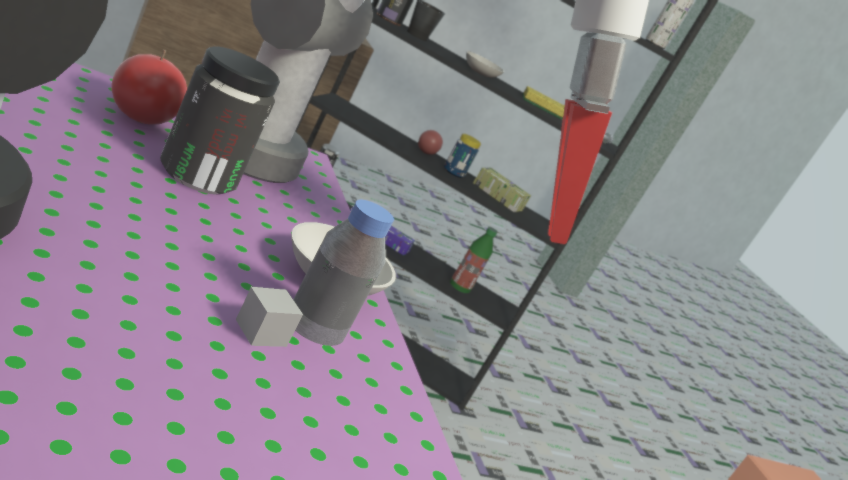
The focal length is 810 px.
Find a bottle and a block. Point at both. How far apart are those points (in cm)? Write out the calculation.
Bottle: pixel (343, 274), depth ≈ 57.1 cm
Block: pixel (268, 317), depth ≈ 54.4 cm
Gap across the image ≈ 5.5 cm
Depth gap = 57.1 - 54.4 = 2.7 cm
Total distance = √(gap across the image² + depth gap²) = √(5.5² + 2.7²) = 6.1 cm
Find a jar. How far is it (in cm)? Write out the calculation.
Location: (219, 121)
Edge pixels: (190, 187), (248, 56)
Apparent size = √((248 - 190)² + (187 - 56)²) = 143 px
True size ≈ 12.7 cm
Distance from the camera = focal length × true size / apparent size = 810 × 12.7 / 143 = 71.9 cm
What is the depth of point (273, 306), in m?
0.55
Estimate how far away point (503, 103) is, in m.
3.81
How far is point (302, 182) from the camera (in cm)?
85.4
